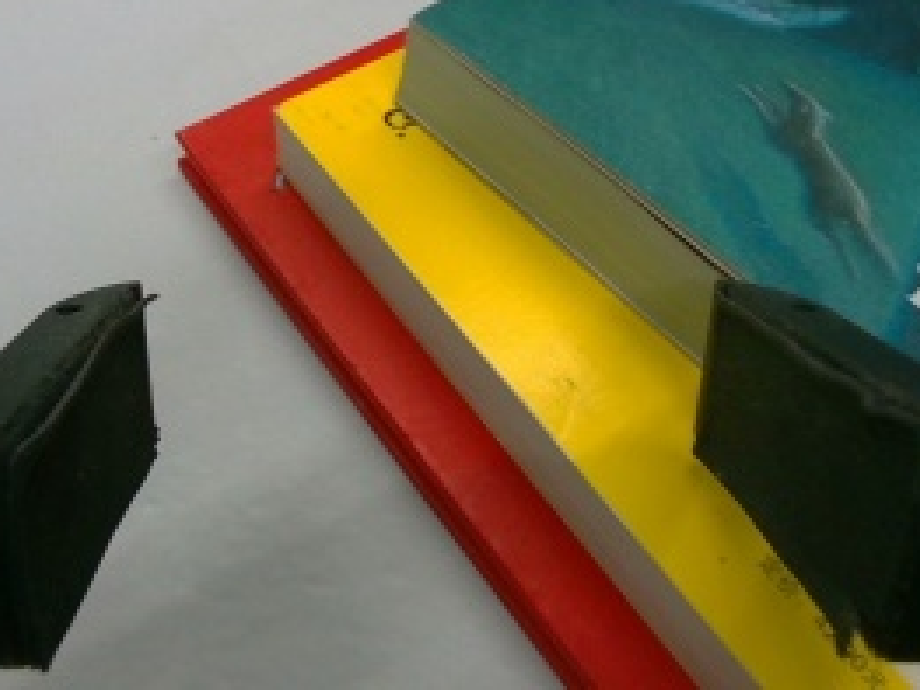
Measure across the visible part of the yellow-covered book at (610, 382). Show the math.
True size ≈ 2.9 cm
Edge pixels: (516, 459), (663, 340)
Apparent size = √((663 - 516)² + (459 - 340)²) = 189 px
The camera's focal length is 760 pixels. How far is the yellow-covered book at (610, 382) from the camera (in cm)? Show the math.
Depth = focal length · true size / apparent size = 760 · 2.9 / 189 = 11.7 cm
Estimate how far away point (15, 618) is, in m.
0.065
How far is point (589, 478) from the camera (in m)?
0.104
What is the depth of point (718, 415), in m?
0.086
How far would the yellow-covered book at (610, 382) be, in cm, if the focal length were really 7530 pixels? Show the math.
Depth = focal length · true size / apparent size = 7530 · 2.9 / 189 = 115.5 cm
